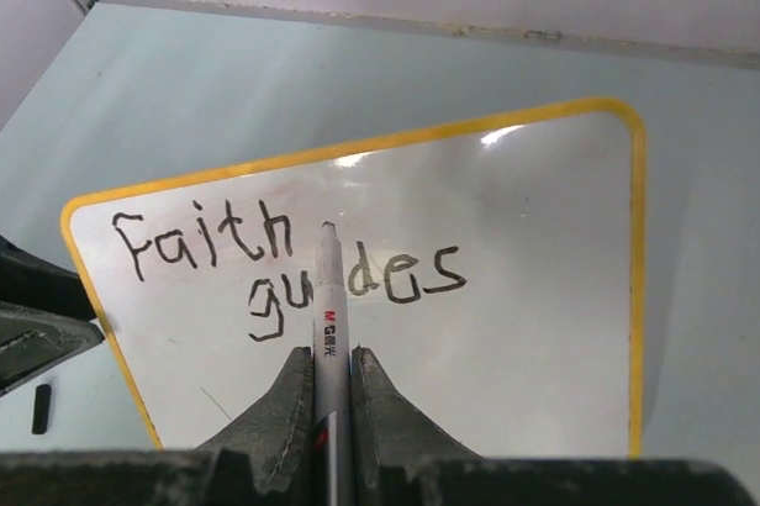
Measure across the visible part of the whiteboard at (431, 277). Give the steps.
Physical size ~ 29.8 cm
Edges: (82, 277), (642, 277)
Apparent size = 642 - 82 = 560 px
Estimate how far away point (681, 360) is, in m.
0.329
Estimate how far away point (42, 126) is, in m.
0.628
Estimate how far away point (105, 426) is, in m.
0.430
